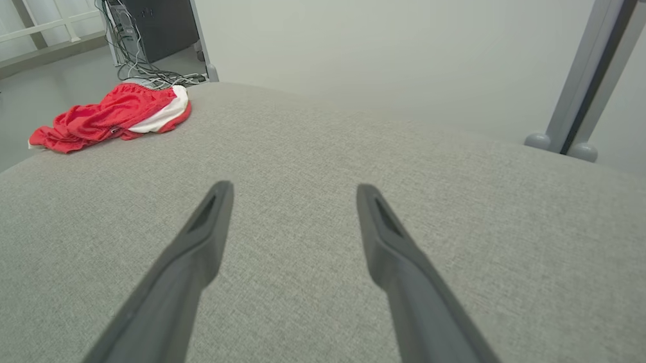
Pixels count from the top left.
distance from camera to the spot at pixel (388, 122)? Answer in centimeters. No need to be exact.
42 centimeters
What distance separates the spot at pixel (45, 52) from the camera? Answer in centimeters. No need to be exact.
234 centimeters
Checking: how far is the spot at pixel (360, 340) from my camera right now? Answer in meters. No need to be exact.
0.19 meters
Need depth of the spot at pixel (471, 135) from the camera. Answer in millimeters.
392 millimeters
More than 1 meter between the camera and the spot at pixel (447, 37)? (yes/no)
no
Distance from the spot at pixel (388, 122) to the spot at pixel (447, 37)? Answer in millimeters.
290 millimeters
